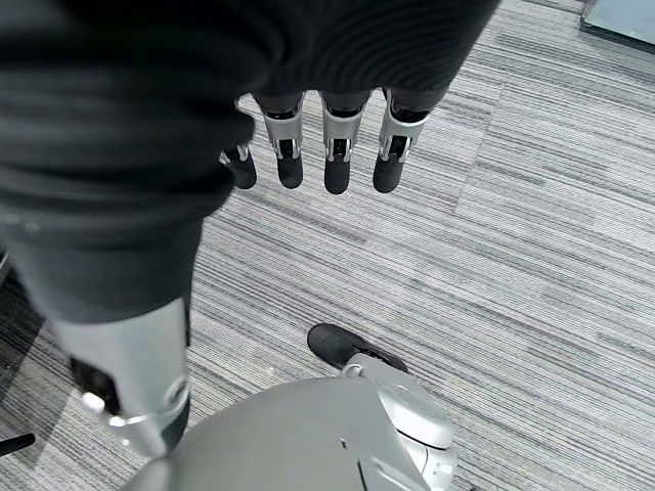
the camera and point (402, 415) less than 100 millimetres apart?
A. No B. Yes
A
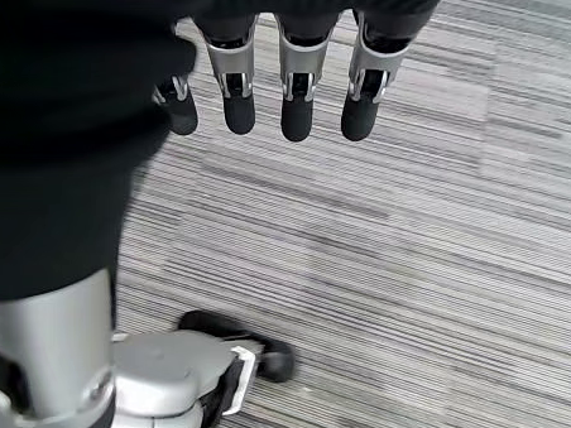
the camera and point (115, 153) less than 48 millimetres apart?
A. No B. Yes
A
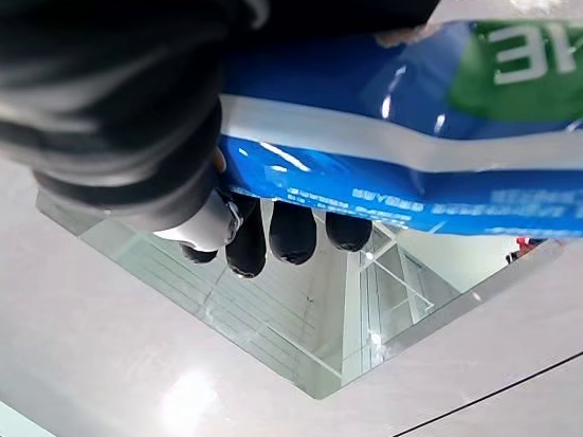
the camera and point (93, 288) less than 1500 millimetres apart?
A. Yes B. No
A
